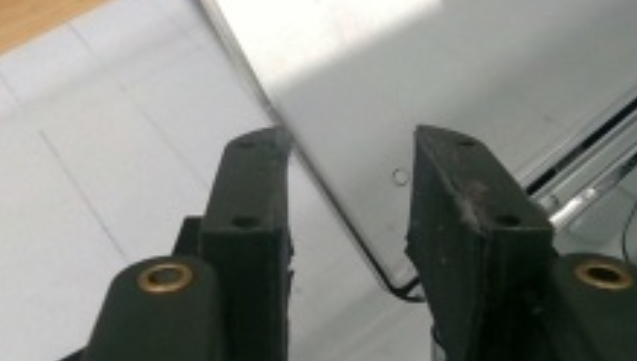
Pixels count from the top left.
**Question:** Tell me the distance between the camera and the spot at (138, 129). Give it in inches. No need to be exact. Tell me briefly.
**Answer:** The camera is 8 inches from the spot at (138, 129).

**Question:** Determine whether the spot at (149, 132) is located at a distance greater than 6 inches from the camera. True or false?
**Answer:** true

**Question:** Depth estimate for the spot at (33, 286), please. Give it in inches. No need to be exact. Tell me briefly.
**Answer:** Roughly 7 inches.

